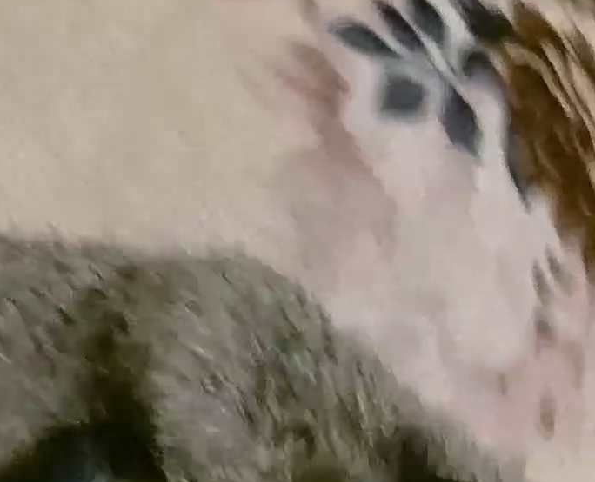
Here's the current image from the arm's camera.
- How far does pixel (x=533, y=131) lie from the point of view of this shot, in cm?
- 23.1 cm
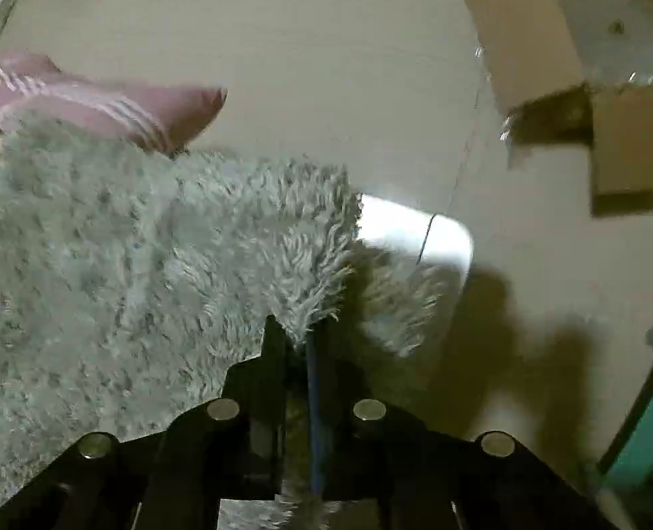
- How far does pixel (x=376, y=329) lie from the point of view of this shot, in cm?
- 13.3 cm
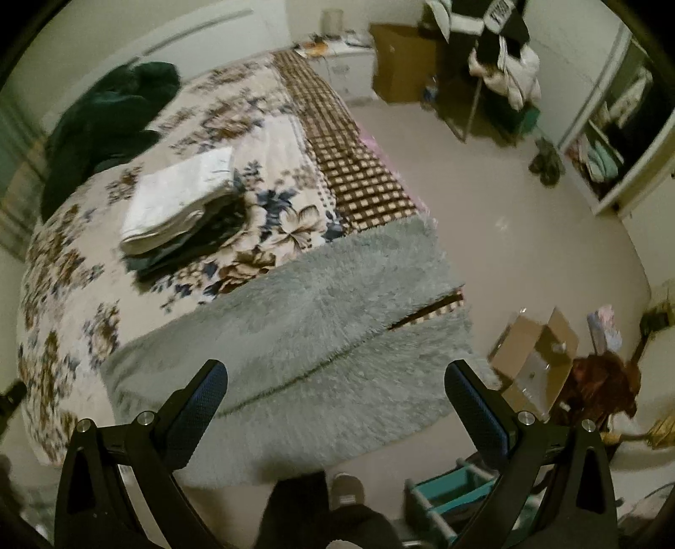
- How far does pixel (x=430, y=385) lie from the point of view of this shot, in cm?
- 54.9 cm
